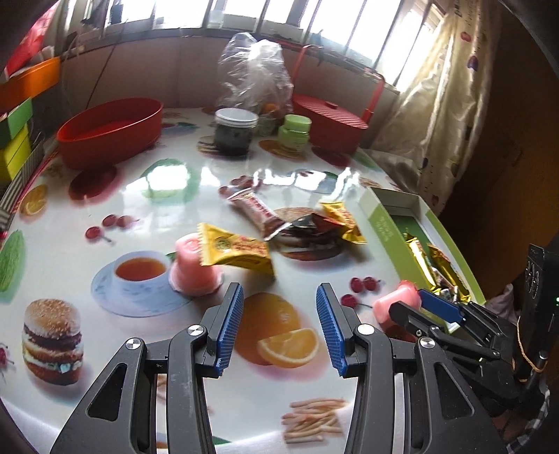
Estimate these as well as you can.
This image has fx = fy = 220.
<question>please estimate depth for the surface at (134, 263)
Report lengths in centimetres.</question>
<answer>About 16.9 cm</answer>
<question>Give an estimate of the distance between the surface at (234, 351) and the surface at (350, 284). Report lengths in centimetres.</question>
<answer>About 14.0 cm</answer>
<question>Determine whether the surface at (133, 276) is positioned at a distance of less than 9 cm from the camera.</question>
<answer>No</answer>
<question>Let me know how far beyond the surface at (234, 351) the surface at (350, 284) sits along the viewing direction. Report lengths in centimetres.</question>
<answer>About 7.1 cm</answer>
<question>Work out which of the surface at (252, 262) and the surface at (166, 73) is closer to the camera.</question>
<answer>The surface at (252, 262)</answer>
